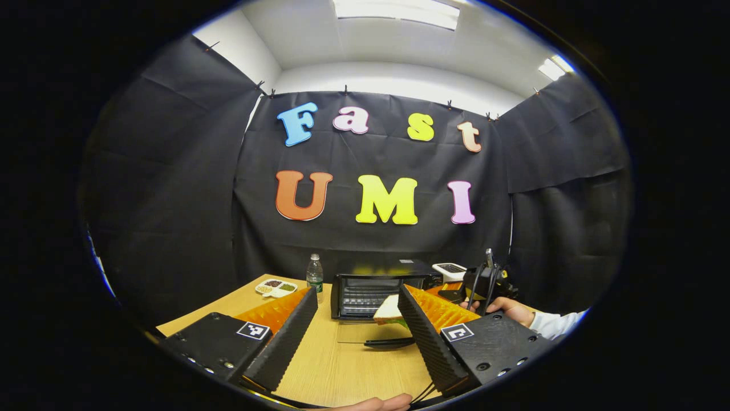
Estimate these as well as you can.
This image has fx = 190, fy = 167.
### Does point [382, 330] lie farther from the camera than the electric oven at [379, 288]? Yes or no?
no

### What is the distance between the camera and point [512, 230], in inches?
35in

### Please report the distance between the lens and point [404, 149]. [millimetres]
1010mm

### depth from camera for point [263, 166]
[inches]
36in

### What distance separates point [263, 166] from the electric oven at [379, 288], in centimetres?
94cm

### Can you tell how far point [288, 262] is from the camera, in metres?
0.88m

